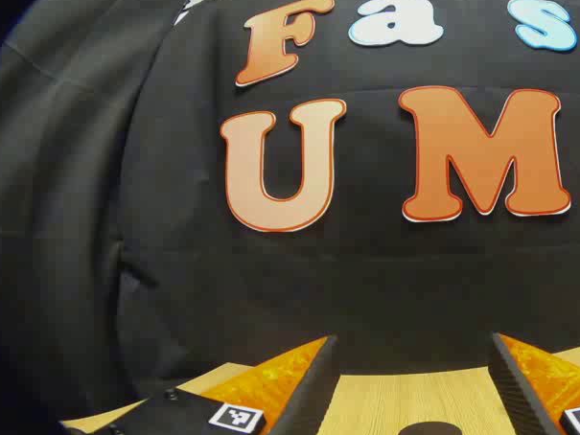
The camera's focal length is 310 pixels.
Q1. Depth of the point at (340, 319) from the viewer? I need it in cm.
A1. 64.6 centimeters

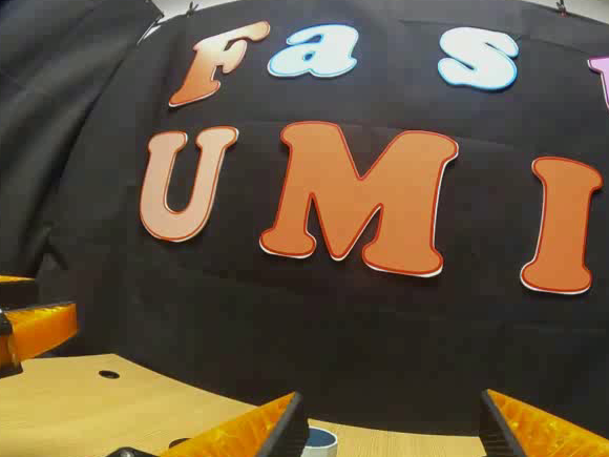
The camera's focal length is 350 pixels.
Q2. Depth of the point at (174, 133) from the viewer? I need it in cm.
A2. 78.4 centimeters

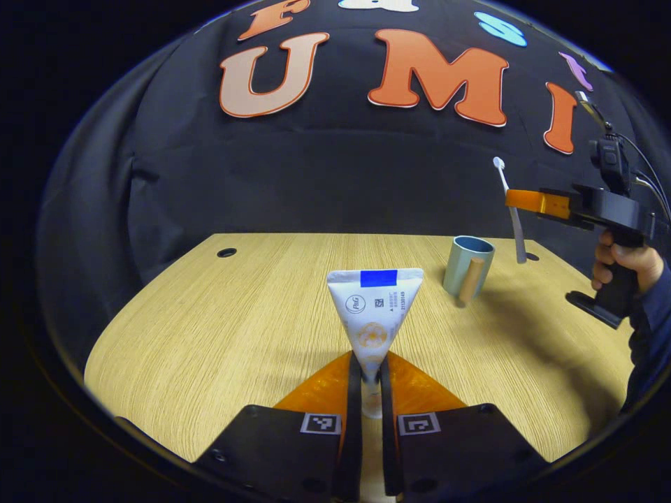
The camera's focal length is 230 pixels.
Q3. Depth of the wooden desktop near (203, 335) from the viewer? I need it in cm.
A3. 31.6 centimeters

